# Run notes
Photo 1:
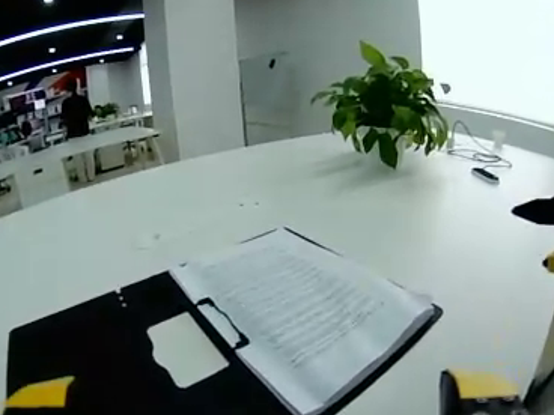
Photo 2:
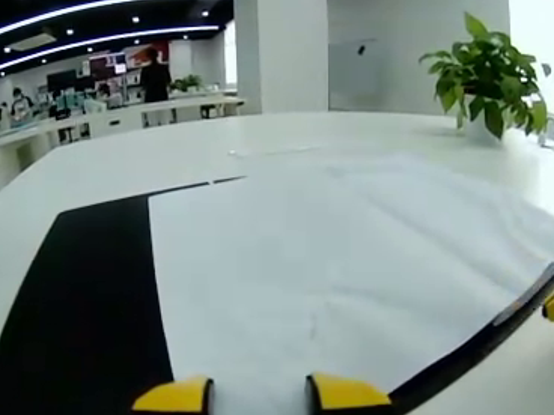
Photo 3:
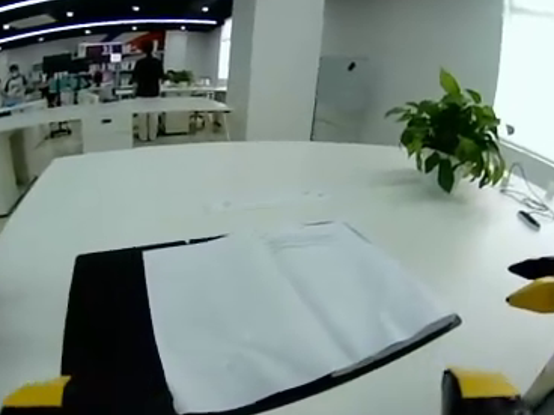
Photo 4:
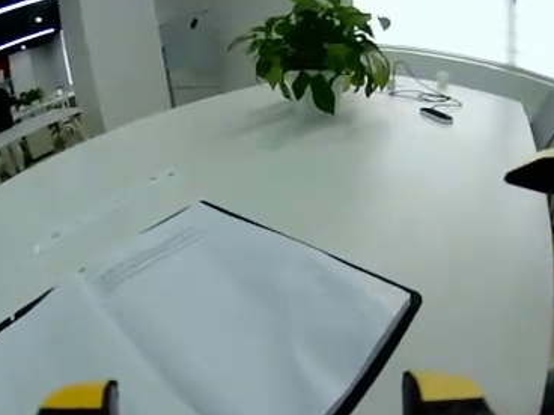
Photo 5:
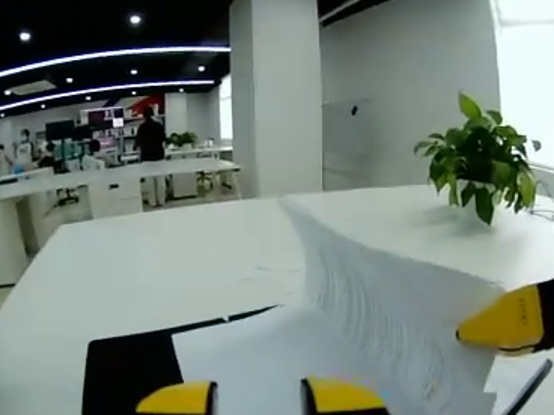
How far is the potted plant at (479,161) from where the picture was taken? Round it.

Its depth is about 75cm.

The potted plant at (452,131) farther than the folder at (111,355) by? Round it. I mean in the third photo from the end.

It's 55cm deeper.

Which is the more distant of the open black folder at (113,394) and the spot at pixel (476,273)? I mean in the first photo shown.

The more distant is the spot at pixel (476,273).

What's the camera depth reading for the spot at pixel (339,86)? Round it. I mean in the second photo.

360cm, roughly.

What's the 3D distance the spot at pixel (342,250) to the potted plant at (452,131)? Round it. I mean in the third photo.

Estimated: 60cm.

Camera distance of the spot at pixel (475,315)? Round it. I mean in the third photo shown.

Maybe 38cm.

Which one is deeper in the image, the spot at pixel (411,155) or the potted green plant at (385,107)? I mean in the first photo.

The spot at pixel (411,155) is further away.

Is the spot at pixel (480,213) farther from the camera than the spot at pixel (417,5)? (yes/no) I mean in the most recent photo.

No

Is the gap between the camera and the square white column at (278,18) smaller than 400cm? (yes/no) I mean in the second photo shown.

Yes

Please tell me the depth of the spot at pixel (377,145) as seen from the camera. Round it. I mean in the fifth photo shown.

I'd say 326cm.

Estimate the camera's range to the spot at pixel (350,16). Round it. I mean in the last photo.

It's about 339cm away.

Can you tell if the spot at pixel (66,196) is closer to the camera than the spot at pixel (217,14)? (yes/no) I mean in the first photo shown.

Yes

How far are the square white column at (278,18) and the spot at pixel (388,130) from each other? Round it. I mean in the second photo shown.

approx 230cm

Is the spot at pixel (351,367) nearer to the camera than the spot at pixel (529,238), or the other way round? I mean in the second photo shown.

It's the spot at pixel (351,367).

